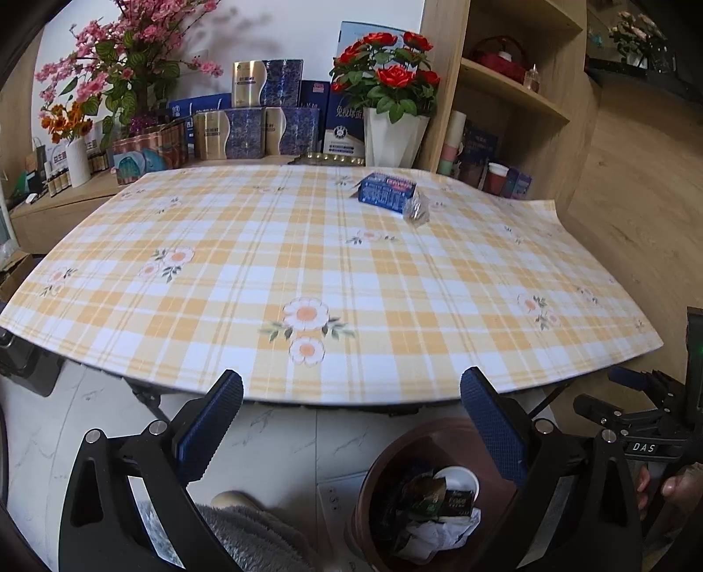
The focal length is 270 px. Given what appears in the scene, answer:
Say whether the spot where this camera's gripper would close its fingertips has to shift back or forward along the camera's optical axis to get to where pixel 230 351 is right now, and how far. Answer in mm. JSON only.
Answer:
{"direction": "forward", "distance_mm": 55}

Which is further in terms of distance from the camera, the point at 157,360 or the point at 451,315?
the point at 451,315

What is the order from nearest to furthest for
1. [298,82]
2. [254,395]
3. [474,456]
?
[254,395] → [474,456] → [298,82]

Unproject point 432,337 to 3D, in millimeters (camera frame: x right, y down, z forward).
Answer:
(71, 39, 225)

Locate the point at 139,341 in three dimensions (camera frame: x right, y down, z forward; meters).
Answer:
(-0.174, 0.040, 0.172)

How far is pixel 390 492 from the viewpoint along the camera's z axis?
30.7 centimetres

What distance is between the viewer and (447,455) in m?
0.360

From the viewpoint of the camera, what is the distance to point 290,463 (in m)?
0.533

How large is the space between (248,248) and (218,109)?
68.3 centimetres

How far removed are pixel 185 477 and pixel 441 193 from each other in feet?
2.071

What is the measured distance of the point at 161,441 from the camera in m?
0.055

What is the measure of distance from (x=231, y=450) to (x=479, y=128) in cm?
131.0

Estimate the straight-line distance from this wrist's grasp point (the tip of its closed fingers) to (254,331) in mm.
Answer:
105

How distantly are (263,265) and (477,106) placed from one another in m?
1.001

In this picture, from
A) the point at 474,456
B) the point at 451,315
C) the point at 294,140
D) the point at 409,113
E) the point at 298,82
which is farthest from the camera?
the point at 294,140

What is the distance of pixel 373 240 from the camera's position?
0.338 metres

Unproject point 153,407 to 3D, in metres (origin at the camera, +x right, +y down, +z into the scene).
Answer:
(-0.302, 0.177, 0.309)

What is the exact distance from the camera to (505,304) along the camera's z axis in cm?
27.7

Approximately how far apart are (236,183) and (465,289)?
436 mm

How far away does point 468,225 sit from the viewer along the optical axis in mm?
438

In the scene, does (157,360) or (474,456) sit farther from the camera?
(474,456)

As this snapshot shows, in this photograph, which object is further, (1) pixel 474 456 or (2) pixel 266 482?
(2) pixel 266 482

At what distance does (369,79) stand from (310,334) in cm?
59.7

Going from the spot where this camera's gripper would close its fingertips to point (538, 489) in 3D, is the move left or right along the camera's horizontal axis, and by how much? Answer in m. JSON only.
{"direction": "right", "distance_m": 0.045}

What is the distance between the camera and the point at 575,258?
0.451 m

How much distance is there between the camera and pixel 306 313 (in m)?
0.227

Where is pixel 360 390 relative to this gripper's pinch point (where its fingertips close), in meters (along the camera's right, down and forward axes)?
(0.008, 0.032, 0.048)
